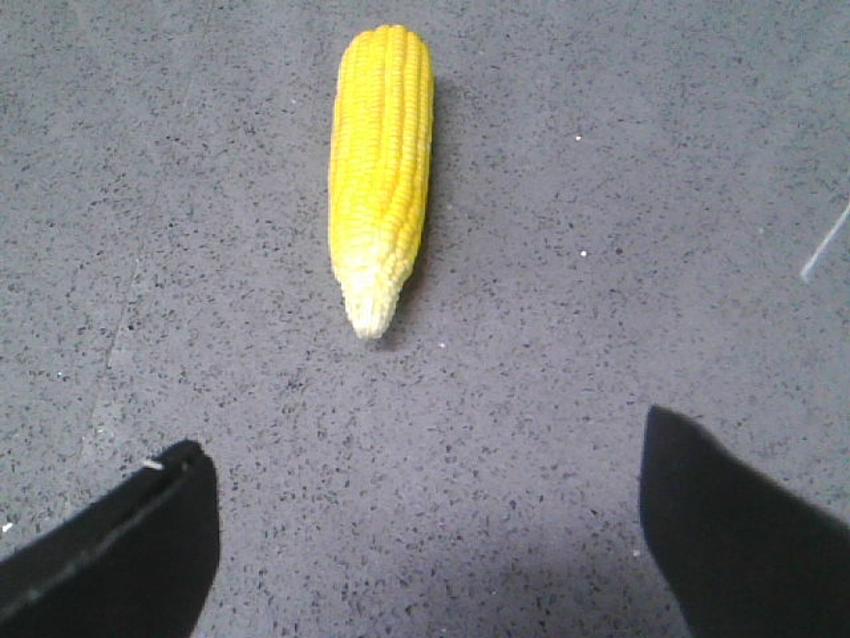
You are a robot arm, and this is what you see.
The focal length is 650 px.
the corn near (385, 89) distance (gripper tips):
0.25 metres
